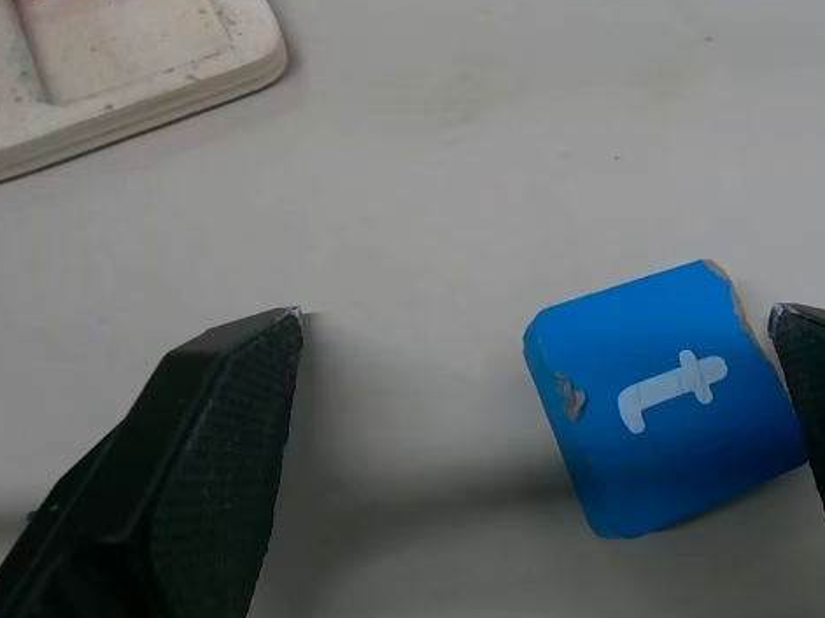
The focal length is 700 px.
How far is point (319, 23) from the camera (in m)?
0.131
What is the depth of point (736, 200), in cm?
11.6
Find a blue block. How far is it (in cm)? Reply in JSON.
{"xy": [664, 400], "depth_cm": 9.0}
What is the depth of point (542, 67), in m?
0.127
